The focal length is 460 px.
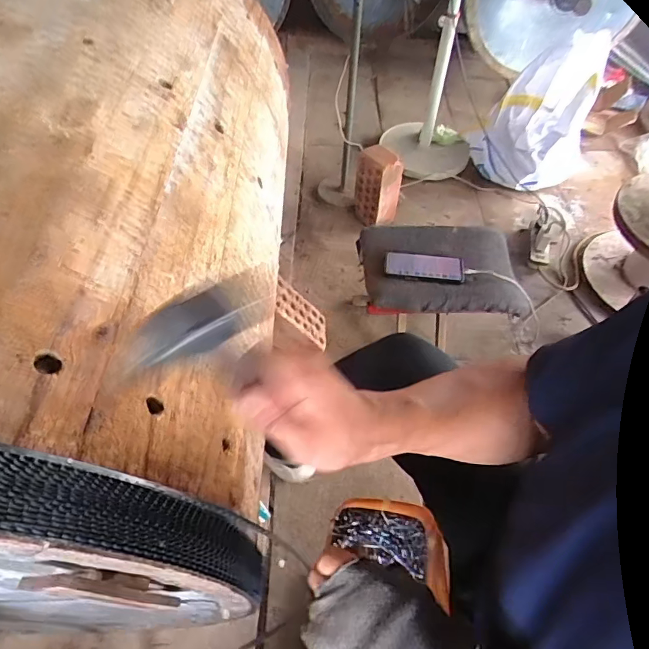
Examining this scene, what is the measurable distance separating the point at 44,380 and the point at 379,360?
0.399 meters

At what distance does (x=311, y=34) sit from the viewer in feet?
6.816

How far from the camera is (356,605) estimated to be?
13.31 inches

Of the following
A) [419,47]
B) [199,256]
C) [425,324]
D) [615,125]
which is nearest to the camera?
[199,256]

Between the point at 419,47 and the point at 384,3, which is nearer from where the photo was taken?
the point at 384,3

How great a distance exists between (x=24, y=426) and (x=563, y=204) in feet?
5.329

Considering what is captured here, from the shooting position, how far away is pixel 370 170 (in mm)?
1282

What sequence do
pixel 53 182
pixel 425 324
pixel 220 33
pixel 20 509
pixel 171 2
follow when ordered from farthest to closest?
pixel 425 324
pixel 220 33
pixel 171 2
pixel 53 182
pixel 20 509

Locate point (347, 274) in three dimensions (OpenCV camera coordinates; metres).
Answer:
(0.065, -0.141, 1.291)

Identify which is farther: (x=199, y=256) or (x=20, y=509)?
(x=199, y=256)

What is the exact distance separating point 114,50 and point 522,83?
1337 mm

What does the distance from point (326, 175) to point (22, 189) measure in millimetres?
1286

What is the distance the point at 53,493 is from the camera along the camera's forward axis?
28.1 cm

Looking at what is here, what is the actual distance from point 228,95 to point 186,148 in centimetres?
18.8

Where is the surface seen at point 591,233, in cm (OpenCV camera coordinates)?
(82.3, -28.1, 141.3)

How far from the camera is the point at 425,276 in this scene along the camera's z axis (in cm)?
93.5

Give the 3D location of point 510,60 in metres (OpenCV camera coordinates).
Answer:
(0.688, -0.979, 1.698)

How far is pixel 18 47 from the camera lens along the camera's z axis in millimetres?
489

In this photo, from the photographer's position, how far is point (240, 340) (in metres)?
0.512

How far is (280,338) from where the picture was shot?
1.027 meters

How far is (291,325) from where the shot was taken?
101.8cm

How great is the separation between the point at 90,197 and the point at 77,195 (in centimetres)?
1.1

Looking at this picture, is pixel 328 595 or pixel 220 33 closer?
pixel 328 595
